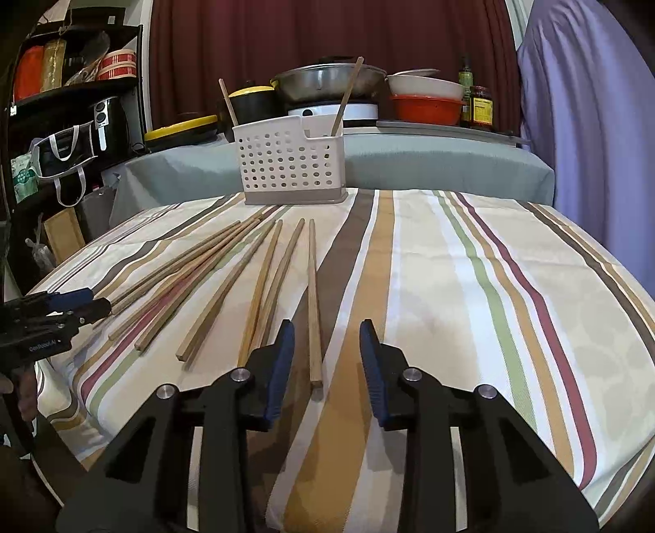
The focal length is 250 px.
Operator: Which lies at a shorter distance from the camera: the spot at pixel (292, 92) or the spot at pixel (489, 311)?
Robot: the spot at pixel (489, 311)
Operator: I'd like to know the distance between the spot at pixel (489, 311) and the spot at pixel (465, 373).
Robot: 61mm
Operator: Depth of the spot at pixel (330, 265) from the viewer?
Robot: 227mm
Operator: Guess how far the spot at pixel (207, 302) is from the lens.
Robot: 190mm
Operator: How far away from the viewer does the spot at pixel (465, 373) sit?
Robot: 116mm
